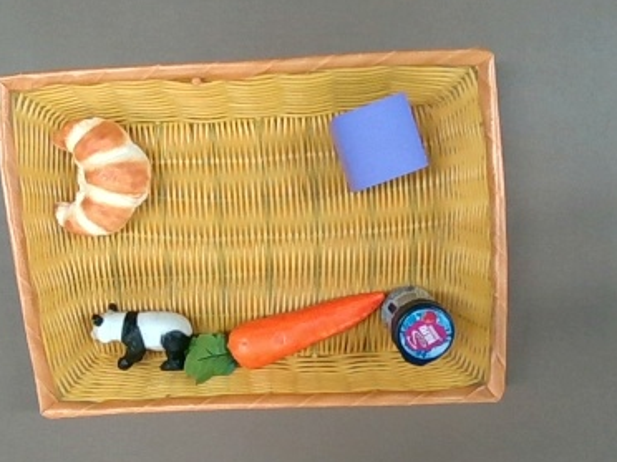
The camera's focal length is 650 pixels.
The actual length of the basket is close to 396 millimeters.
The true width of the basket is 277 millimeters.
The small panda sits 565 millimeters from the camera.
